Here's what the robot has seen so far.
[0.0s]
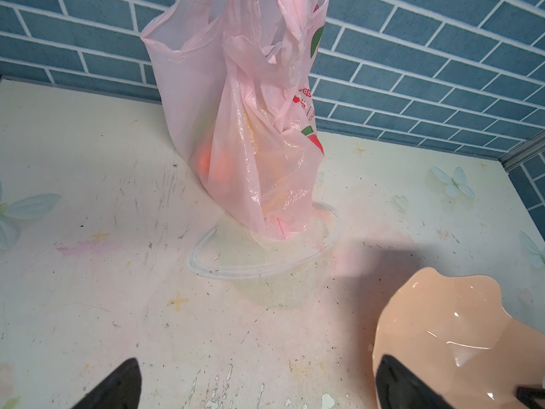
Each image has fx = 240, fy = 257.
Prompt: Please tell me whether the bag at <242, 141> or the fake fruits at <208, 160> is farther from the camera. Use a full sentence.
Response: Between the bag at <242, 141> and the fake fruits at <208, 160>, the object deeper in the scene is the fake fruits.

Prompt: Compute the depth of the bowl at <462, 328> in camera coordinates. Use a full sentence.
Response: The distance from the camera to the bowl at <462, 328> is 366 mm.

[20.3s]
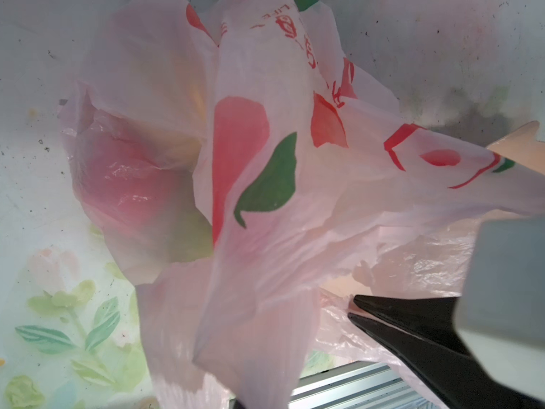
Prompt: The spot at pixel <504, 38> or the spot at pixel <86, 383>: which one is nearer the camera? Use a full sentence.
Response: Of the spot at pixel <504, 38> and the spot at pixel <86, 383>, the shallower in depth is the spot at pixel <86, 383>.

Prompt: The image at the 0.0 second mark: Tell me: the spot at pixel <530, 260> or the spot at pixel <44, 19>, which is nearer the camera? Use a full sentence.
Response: Of the spot at pixel <530, 260> and the spot at pixel <44, 19>, nearest the camera position is the spot at pixel <44, 19>.

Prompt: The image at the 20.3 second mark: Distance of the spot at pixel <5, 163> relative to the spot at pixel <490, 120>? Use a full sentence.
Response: The distance separating the spot at pixel <490, 120> and the spot at pixel <5, 163> is roughly 563 mm.

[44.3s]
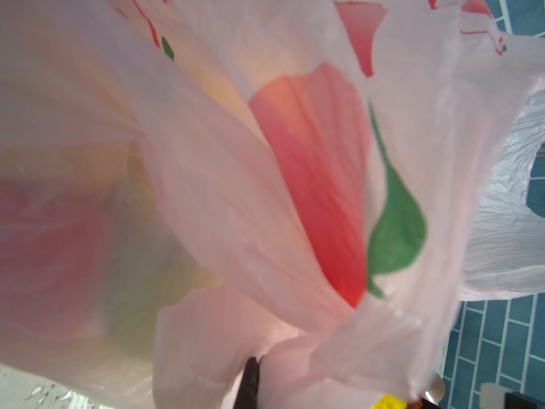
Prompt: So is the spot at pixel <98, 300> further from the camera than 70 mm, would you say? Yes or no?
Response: Yes

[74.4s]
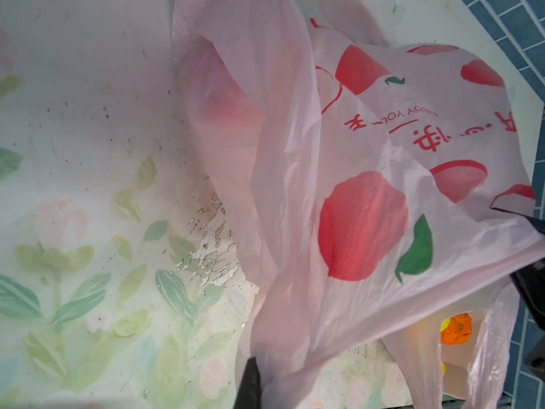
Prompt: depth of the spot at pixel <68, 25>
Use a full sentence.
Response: From the viewpoint of this photo, the spot at pixel <68, 25> is 213 mm away.

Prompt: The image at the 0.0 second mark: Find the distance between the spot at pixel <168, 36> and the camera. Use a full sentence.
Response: The spot at pixel <168, 36> lies at roughly 260 mm from the camera.

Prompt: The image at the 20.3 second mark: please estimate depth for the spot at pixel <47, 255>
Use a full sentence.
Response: The spot at pixel <47, 255> sits 203 mm from the camera.

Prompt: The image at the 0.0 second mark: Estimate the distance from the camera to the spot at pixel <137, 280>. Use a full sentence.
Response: From where the picture was taken, the spot at pixel <137, 280> is about 305 mm away.

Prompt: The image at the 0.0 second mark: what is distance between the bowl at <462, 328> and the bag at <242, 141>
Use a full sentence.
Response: The bag at <242, 141> lies at a distance from the bowl at <462, 328> of about 410 mm.

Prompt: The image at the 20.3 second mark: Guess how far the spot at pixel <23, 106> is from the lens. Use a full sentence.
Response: The distance between the camera and the spot at pixel <23, 106> comes out to 190 mm.

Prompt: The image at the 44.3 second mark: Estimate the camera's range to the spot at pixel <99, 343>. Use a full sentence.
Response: The scene depth at the spot at pixel <99, 343> is 152 mm.

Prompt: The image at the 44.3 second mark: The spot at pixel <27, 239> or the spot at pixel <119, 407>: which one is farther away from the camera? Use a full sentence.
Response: Measured from the camera, the farther of the spot at pixel <27, 239> and the spot at pixel <119, 407> is the spot at pixel <119, 407>.

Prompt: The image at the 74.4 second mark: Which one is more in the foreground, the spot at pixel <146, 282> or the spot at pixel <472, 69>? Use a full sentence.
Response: Of the spot at pixel <146, 282> and the spot at pixel <472, 69>, the shallower in depth is the spot at pixel <472, 69>.

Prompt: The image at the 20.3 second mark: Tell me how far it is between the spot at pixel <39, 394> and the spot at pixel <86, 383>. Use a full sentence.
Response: The spot at pixel <39, 394> and the spot at pixel <86, 383> are 41 mm apart.

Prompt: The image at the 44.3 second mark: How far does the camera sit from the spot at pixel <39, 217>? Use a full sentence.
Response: In camera coordinates, the spot at pixel <39, 217> has a depth of 138 mm.

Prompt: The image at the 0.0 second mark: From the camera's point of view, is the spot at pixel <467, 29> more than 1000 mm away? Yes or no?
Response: No

